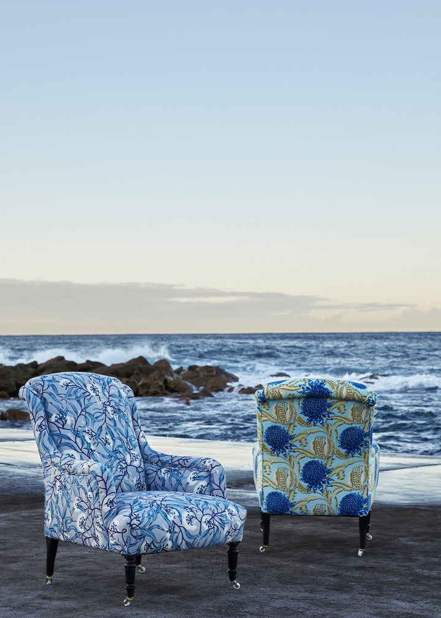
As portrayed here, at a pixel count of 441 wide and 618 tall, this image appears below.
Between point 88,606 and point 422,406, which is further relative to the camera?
point 422,406

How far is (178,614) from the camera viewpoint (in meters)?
3.48

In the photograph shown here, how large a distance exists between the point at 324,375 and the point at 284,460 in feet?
92.9

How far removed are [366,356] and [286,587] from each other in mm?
43190

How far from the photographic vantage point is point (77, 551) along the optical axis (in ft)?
15.4

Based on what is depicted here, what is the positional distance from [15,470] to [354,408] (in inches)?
168

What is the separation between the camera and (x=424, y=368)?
121ft

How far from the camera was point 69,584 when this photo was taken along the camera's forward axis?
3985 millimetres

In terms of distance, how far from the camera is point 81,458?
4088 mm

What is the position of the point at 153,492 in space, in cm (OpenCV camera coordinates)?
(-33, 90, 397)

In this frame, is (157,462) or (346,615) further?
(157,462)

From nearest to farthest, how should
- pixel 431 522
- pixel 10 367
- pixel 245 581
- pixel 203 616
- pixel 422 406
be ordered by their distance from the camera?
pixel 203 616 < pixel 245 581 < pixel 431 522 < pixel 422 406 < pixel 10 367

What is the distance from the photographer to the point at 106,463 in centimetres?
418

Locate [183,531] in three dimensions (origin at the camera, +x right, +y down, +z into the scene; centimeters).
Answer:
(-17, 100, 365)

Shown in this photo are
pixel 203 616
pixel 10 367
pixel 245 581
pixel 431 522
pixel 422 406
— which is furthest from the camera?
pixel 10 367

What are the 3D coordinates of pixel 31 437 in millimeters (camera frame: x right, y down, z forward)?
(-2510, 1711, 10784)

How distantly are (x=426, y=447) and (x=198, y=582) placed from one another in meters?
9.16

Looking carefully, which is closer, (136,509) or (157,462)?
(136,509)

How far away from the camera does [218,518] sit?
12.4ft

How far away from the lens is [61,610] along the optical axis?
353 centimetres

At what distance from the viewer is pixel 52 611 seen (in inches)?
139

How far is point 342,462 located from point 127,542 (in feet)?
5.35

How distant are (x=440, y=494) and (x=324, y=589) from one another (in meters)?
2.94
